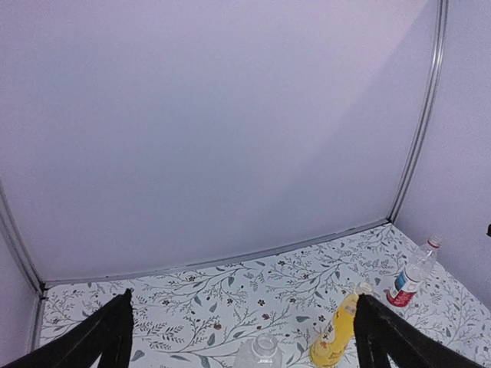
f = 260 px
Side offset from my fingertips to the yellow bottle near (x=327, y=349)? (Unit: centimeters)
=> right by 14.4
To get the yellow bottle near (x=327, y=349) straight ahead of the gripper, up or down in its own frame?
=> down
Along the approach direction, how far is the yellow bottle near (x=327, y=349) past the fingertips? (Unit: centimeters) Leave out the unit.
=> 14.7
